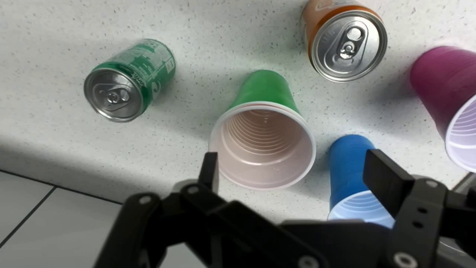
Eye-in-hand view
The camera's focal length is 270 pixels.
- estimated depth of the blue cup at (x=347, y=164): 32.0 cm
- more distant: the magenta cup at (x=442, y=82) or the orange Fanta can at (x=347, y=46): the magenta cup
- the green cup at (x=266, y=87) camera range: 25.7 cm
